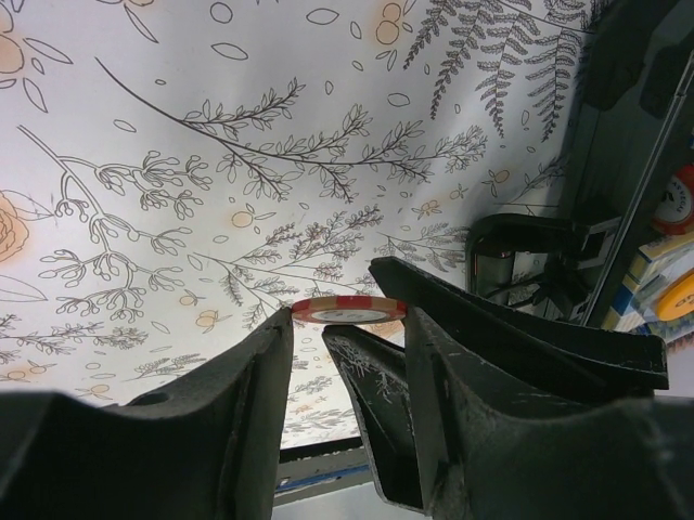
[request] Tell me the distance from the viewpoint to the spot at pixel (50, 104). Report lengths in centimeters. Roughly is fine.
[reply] 13cm
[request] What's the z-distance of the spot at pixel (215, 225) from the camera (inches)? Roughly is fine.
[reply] 7in
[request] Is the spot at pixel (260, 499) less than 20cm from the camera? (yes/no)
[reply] yes
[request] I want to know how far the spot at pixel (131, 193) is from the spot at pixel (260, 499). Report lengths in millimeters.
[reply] 120mm
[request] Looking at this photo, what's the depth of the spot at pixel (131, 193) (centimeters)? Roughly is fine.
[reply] 16cm
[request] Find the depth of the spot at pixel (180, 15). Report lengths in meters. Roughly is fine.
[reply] 0.12m
